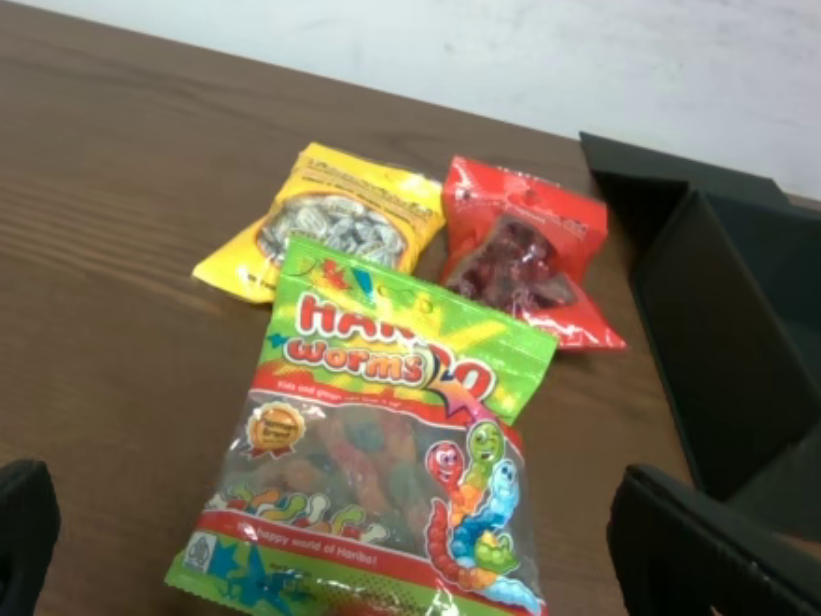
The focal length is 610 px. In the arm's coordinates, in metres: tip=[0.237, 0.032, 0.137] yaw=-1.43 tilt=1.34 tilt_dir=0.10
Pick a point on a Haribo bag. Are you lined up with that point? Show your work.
Haribo bag: at (364, 521)
Where the gripper would land if lowered vertically: below the image
Offset right in the image ≈ 0.038 m
Offset up in the image ≈ 0.067 m
Image right, in the arm's axes = (cos(yaw), sin(yaw)) = (cos(-1.43), sin(-1.43)) = (0.140, -0.990)
Image up, in the arm's axes = (-sin(yaw), cos(yaw)) = (0.990, 0.140)
Move = offset right × image right + offset up × image up = 0.038 × (0.140, -0.990) + 0.067 × (0.990, 0.140) = (0.072, -0.028) m
Goal = tip + move = (0.237, 0.032) + (0.072, -0.028) = (0.309, 0.004) m
Length of the move = √(0.072² + (-0.028)²) = 0.077 m
Lined up (within 0.02 m)? 0.077 ≥ 0.02, so no
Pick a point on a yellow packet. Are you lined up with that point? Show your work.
Yellow packet: at (355, 204)
Where the gripper would land if lowered vertically: below the image
Offset right in the image ≈ 0.036 m
Offset up in the image ≈ 0.264 m
Image right, in the arm's axes = (cos(yaw), sin(yaw)) = (cos(-1.43), sin(-1.43)) = (0.140, -0.990)
Image up, in the arm's axes = (-sin(yaw), cos(yaw)) = (0.990, 0.140)
Move = offset right × image right + offset up × image up = 0.036 × (0.140, -0.990) + 0.264 × (0.990, 0.140) = (0.266, 0.001) m
Goal = tip + move = (0.237, 0.032) + (0.266, 0.001) = (0.503, 0.033) m
Length of the move = √(0.266² + 0.001²) = 0.266 m
Lined up (within 0.02 m)? 0.266 ≥ 0.02, so no
